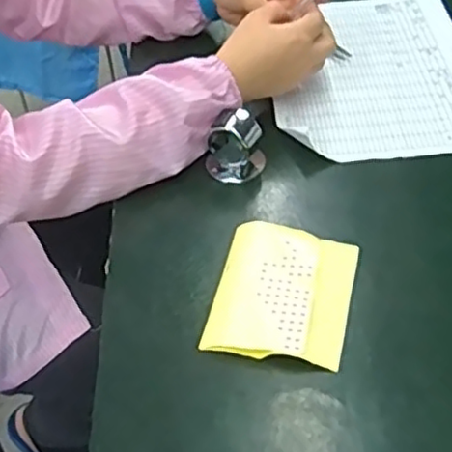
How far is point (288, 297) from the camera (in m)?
0.486
